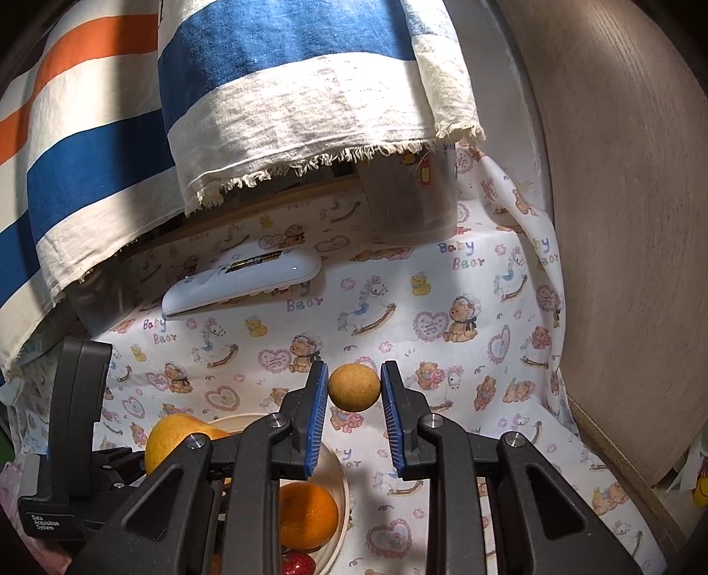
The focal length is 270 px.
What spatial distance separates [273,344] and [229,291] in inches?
2.26

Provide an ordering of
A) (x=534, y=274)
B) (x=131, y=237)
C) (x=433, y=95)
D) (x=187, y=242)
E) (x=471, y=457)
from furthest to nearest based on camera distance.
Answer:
(x=187, y=242), (x=534, y=274), (x=131, y=237), (x=433, y=95), (x=471, y=457)

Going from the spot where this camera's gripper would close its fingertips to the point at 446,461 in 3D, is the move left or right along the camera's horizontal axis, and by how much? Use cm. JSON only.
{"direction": "right", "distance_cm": 2.4}

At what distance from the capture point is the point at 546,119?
145 millimetres

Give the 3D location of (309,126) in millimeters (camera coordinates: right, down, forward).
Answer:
(-20, -78, 105)

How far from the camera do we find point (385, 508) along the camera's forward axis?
0.495ft

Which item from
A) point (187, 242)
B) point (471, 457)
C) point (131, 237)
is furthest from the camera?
point (187, 242)

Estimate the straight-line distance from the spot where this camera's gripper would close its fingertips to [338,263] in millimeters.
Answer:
97

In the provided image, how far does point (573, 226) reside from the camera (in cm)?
16.1

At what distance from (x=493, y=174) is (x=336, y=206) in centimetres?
17.2

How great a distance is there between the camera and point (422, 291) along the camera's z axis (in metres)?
0.207

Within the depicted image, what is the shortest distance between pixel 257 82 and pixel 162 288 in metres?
0.272

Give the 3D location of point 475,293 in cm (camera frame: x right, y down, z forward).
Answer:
(9.8, -0.4, 20.3)

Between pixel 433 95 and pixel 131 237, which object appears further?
pixel 131 237

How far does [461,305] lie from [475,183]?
13.3 centimetres

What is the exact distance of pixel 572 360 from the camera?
184 mm

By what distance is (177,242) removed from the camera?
29.0 centimetres

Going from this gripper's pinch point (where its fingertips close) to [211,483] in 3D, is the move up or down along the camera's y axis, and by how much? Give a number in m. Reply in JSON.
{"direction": "down", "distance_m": 0.018}

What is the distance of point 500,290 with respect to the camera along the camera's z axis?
0.676 ft

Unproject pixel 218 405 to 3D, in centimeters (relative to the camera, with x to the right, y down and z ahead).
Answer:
(-13.3, 10.5, 22.7)

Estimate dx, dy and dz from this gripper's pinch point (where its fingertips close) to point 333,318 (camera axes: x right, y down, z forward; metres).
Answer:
(-0.017, -0.021, 0.077)

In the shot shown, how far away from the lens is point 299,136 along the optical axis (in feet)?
0.349

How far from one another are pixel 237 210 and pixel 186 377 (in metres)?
0.205

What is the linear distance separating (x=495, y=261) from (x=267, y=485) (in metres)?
0.217

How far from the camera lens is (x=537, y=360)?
0.226m

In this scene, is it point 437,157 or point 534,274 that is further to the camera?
point 534,274

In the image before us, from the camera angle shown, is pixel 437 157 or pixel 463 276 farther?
pixel 463 276
